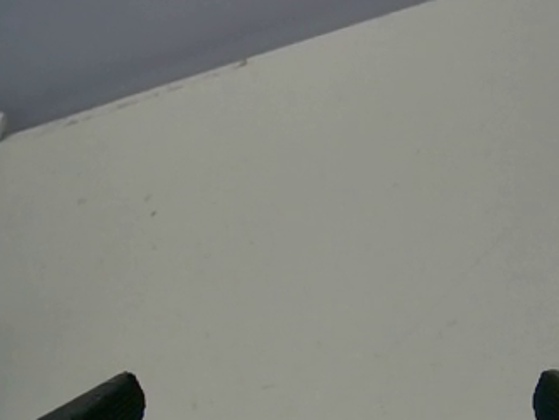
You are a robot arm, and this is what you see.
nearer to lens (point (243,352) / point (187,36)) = Point (243,352).
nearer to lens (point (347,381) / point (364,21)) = Point (347,381).
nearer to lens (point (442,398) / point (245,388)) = Point (442,398).
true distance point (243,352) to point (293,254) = 10.0cm.
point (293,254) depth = 59.2cm.
